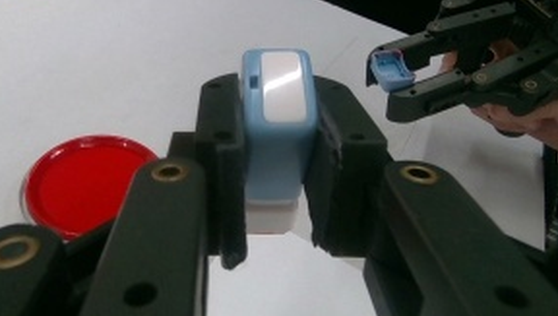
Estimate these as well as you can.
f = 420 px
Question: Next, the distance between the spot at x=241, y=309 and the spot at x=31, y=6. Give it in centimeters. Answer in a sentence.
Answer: The distance separating the spot at x=241, y=309 and the spot at x=31, y=6 is roughly 32.9 centimeters.

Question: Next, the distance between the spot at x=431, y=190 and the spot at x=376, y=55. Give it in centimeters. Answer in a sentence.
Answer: The distance separating the spot at x=431, y=190 and the spot at x=376, y=55 is roughly 18.1 centimeters.

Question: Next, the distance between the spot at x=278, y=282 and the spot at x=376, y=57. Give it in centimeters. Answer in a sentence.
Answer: The distance separating the spot at x=278, y=282 and the spot at x=376, y=57 is roughly 13.5 centimeters.

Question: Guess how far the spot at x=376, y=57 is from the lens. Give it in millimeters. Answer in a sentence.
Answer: Relative to the camera, the spot at x=376, y=57 sits at a depth of 239 millimeters.

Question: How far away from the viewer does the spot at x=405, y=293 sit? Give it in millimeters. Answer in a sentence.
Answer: Looking through the camera, the spot at x=405, y=293 is about 77 millimeters away.

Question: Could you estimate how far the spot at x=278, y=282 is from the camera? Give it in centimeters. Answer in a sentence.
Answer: Along the camera's viewing axis, the spot at x=278, y=282 is 22.6 centimeters out.

